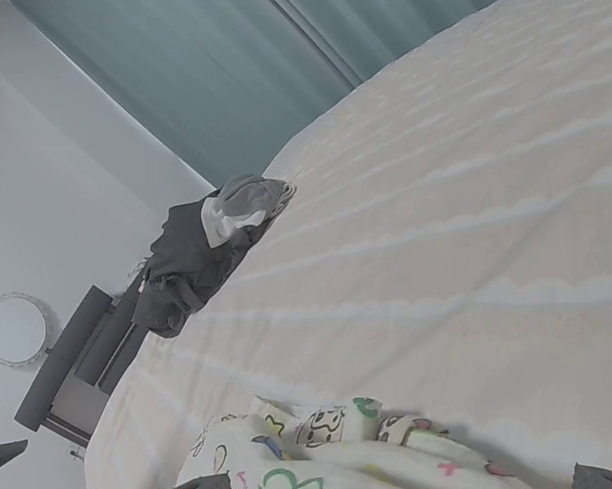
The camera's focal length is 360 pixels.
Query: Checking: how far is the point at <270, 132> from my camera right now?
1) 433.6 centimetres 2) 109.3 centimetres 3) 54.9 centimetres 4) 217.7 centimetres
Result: 4)
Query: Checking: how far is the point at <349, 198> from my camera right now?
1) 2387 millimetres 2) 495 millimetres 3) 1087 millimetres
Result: 2)
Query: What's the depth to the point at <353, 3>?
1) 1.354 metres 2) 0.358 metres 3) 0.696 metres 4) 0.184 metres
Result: 1)
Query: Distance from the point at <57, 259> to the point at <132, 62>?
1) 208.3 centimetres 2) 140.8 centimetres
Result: 2)
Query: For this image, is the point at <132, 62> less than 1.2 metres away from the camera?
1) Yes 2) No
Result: 2)
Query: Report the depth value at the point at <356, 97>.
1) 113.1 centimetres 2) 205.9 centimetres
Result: 1)
